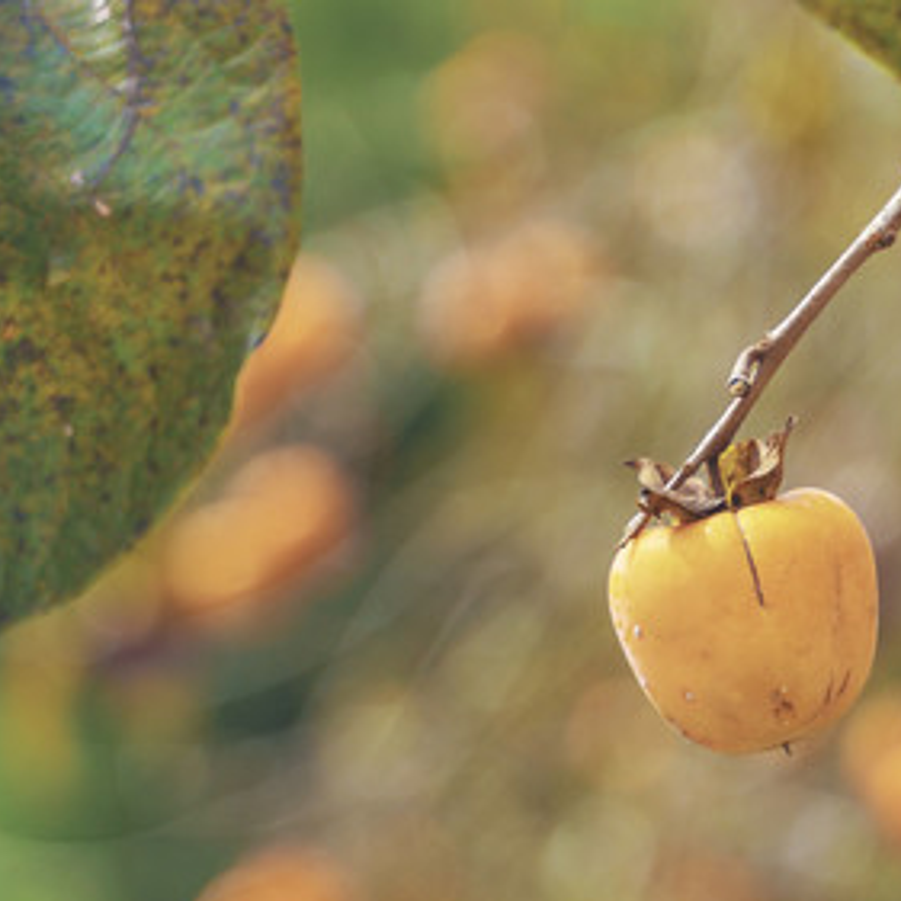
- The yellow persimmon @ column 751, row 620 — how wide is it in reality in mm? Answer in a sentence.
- The yellow persimmon @ column 751, row 620 measures 59mm across.
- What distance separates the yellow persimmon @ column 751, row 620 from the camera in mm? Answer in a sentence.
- The distance from the camera to the yellow persimmon @ column 751, row 620 comes out to 668mm.
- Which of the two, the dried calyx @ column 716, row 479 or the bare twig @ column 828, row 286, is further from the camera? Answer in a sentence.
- Comparing the dried calyx @ column 716, row 479 with the bare twig @ column 828, row 286, the object at greater depth is the dried calyx.
